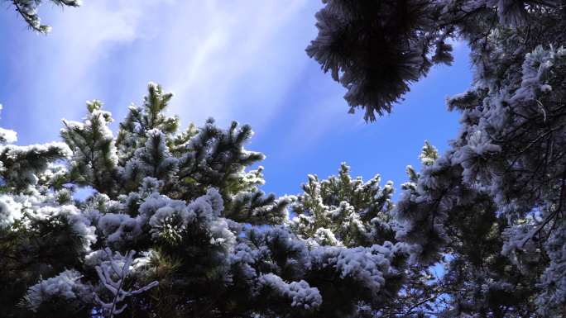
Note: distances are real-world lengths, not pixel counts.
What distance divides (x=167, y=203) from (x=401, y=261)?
311 cm

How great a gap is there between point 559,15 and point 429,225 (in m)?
3.76

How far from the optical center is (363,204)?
1337cm

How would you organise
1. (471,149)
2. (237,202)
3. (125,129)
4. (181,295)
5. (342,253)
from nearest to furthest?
(471,149) < (181,295) < (342,253) < (237,202) < (125,129)

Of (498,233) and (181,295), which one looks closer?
(181,295)

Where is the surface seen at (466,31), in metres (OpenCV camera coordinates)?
(1.99, -1.38, 3.83)

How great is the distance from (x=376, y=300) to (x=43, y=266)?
11.3 ft

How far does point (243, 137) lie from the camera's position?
270 inches

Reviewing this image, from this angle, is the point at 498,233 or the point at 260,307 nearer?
the point at 260,307

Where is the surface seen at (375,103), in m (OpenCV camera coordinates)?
(0.57, -0.34, 2.17)

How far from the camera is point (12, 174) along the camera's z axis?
356 cm

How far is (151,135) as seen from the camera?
586 cm

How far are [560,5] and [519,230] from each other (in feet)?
13.2

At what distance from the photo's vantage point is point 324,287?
13.2ft

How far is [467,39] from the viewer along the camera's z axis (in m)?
4.13

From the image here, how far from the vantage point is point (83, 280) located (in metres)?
3.36

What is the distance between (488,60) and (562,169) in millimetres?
1791

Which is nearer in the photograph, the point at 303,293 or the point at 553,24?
the point at 303,293

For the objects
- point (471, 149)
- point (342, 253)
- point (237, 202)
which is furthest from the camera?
point (237, 202)

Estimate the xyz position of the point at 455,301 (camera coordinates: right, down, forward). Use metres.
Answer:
(4.01, 3.33, 8.23)

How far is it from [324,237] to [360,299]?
4186 mm

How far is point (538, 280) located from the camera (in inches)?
280

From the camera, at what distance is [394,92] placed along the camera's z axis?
208cm
